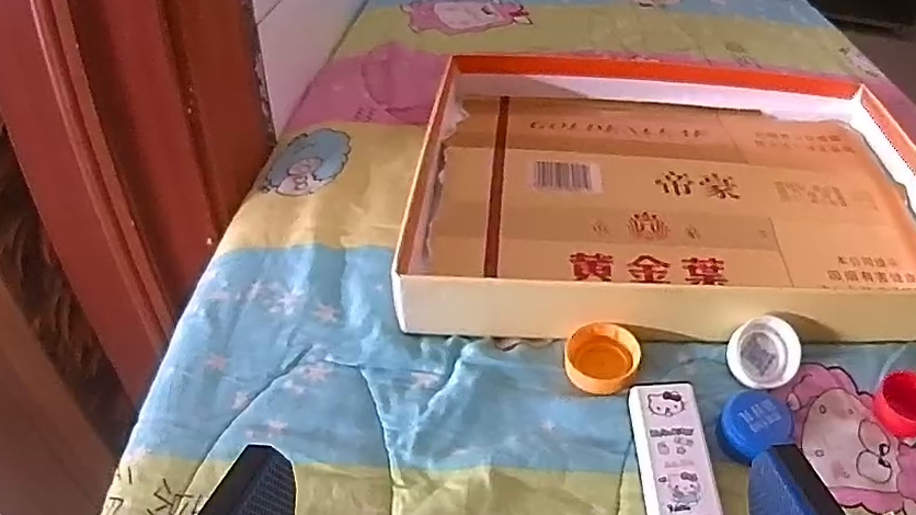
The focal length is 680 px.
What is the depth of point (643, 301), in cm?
27.4
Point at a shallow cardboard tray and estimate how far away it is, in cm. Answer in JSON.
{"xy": [420, 308], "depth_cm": 27.9}
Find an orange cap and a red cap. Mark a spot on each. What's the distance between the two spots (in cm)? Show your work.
Orange cap: pixel (602, 357), depth ≈ 28.1 cm
Red cap: pixel (907, 402), depth ≈ 25.9 cm
Gap in the image plane ≈ 13.7 cm
Depth gap = 28.1 − 25.9 = 2.2 cm
Total distance = √(gap in the image plane² + depth gap²) = √(13.7² + 2.2²) = 13.9 cm
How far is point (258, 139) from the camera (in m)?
0.397
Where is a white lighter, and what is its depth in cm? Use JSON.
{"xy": [679, 480], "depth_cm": 22.8}
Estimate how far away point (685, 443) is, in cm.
23.9
